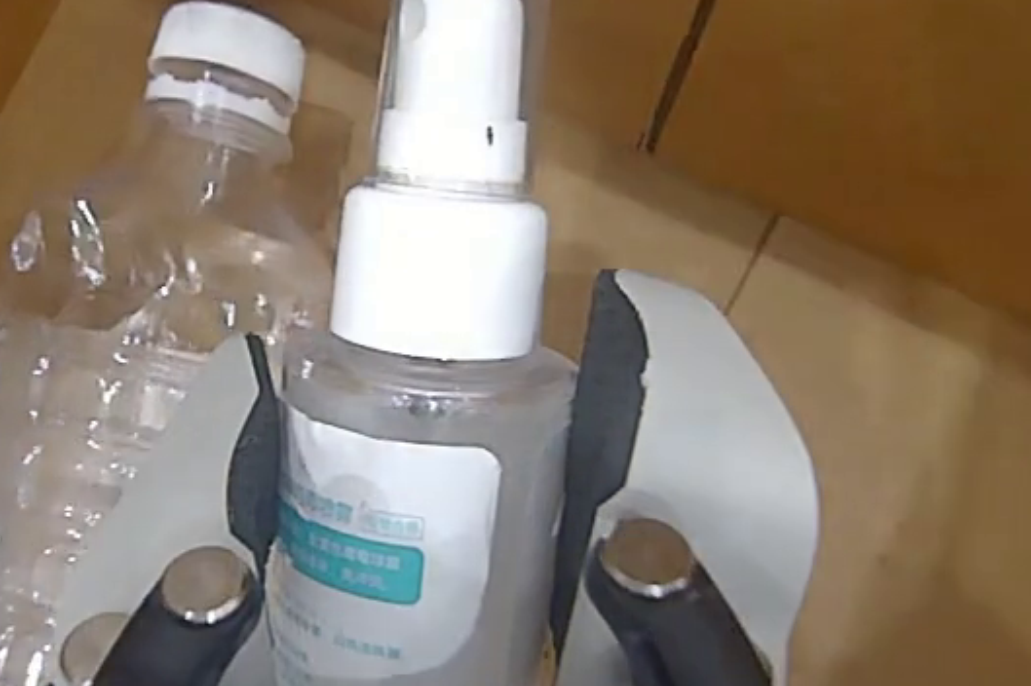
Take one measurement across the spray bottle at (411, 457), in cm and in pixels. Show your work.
Actual size ≈ 3.2 cm
Endpoints: (284, 444), (559, 474)
Size in the image = sqrt((559 - 284)^2 + (474 - 444)^2) = 277 px
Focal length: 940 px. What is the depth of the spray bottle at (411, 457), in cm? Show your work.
Depth = focal length * actual size / size in the image = 940 * 3.2 / 277 = 10.9 cm
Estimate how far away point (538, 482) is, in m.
0.11
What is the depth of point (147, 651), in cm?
8.2
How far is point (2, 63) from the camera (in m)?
0.22
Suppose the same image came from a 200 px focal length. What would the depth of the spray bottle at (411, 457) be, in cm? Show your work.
Depth = focal length * actual size / size in the image = 200 * 3.2 / 277 = 2.3 cm
